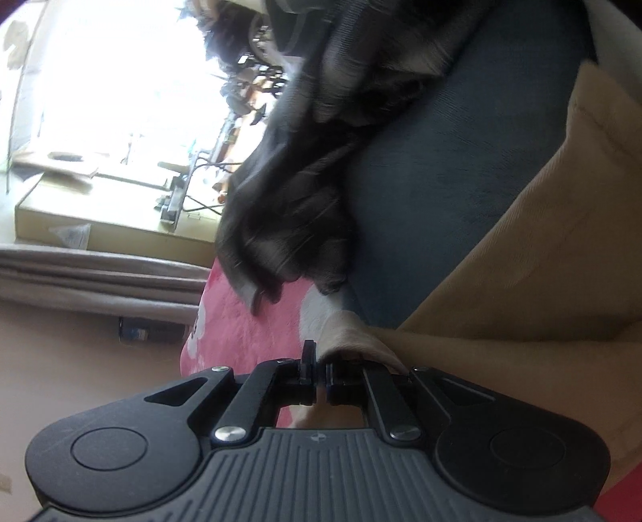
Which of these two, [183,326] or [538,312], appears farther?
[183,326]

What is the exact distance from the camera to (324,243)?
0.184 meters

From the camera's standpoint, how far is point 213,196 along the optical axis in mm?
2315

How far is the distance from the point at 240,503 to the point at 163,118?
306.3cm

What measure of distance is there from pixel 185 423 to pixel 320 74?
0.433 ft

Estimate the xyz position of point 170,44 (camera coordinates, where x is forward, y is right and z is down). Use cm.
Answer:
(177.9, -129.8, -200.0)

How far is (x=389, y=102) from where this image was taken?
110 millimetres

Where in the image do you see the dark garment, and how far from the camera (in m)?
(305, 193), 0.157 m

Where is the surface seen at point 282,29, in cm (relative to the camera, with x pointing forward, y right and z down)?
(21.9, -3.6, -23.9)

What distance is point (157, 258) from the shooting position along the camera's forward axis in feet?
5.567

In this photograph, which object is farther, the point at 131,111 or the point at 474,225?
the point at 131,111

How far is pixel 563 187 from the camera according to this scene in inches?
2.44

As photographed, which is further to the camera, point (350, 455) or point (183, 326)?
point (183, 326)

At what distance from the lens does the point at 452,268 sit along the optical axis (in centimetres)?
10.7

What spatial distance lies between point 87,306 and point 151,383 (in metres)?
0.556

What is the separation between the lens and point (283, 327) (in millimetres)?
372

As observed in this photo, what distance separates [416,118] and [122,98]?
3068 millimetres

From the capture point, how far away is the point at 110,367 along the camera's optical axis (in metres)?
1.308
